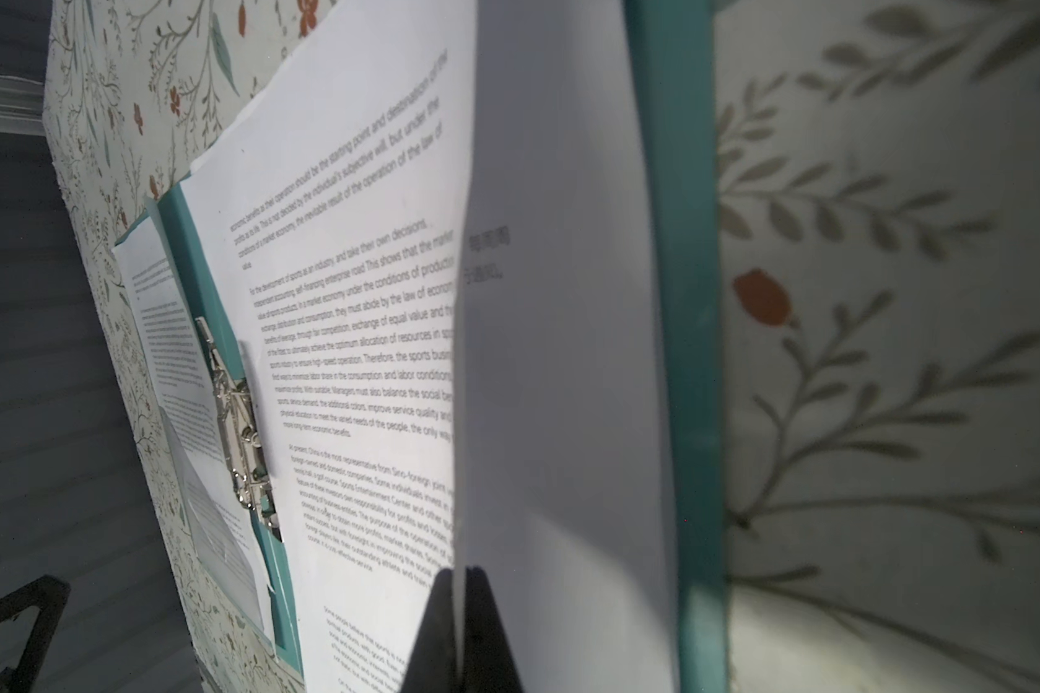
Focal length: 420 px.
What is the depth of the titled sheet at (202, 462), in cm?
31.2
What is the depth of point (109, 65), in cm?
28.3
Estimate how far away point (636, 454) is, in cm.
8.7
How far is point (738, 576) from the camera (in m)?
0.080
